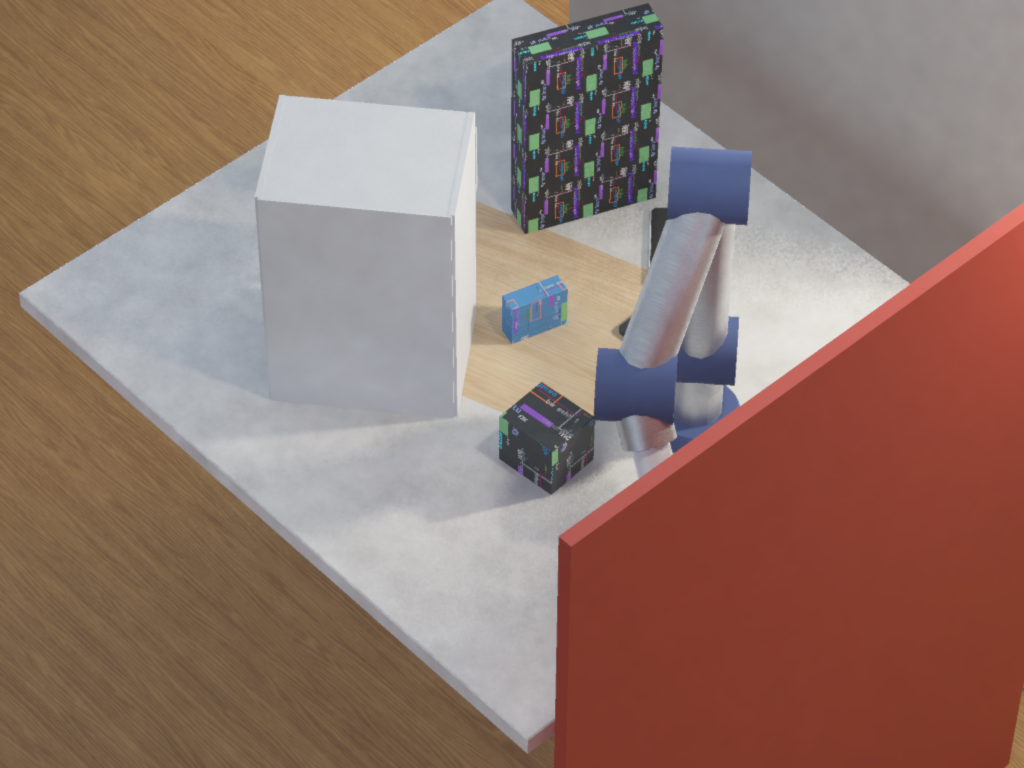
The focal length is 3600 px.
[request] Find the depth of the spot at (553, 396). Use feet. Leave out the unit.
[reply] 14.8
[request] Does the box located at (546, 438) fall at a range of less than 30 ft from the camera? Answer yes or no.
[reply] Yes.
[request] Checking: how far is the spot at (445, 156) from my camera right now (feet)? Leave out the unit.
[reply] 14.4
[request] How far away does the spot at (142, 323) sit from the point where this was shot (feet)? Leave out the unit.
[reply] 15.4
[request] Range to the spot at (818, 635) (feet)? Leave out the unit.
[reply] 14.7
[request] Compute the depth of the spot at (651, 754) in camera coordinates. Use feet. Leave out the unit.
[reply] 14.2
